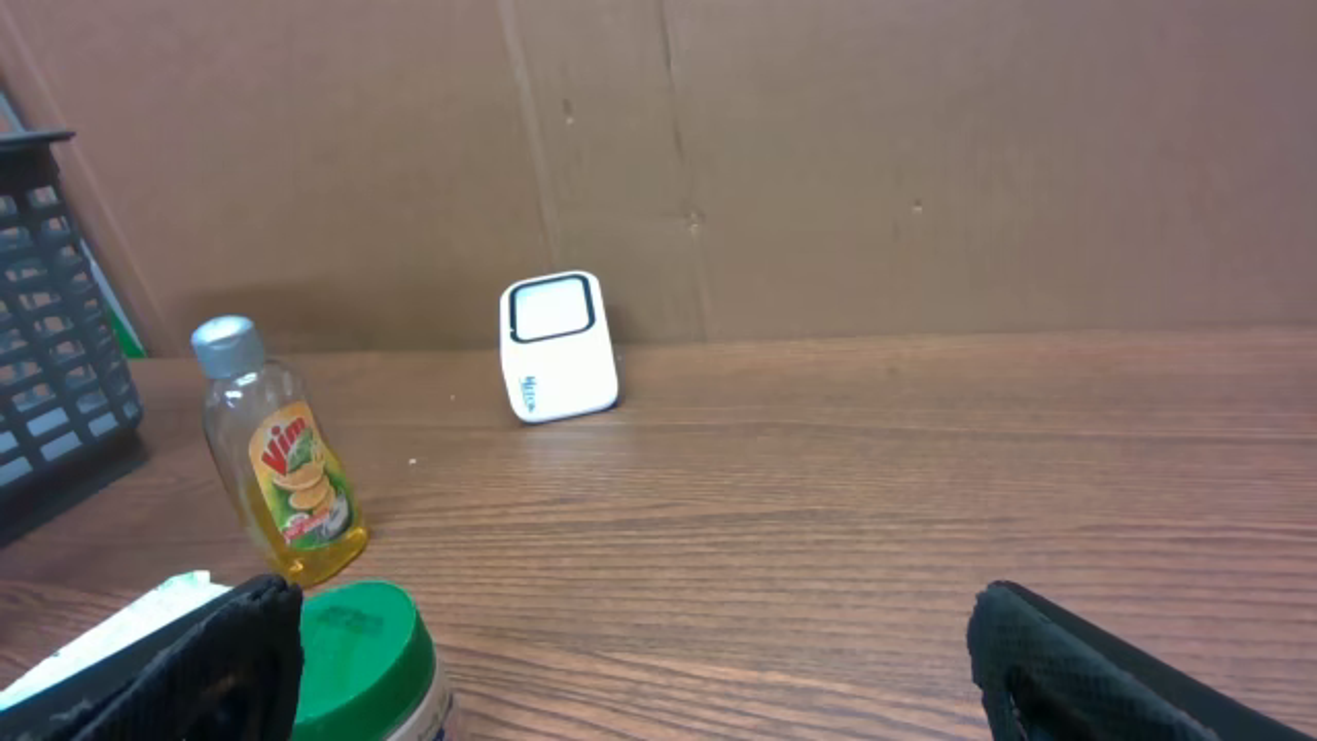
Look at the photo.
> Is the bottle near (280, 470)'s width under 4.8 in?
Yes
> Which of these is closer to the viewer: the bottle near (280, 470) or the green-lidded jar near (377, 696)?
The green-lidded jar
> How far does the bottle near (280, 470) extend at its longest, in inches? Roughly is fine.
7 in
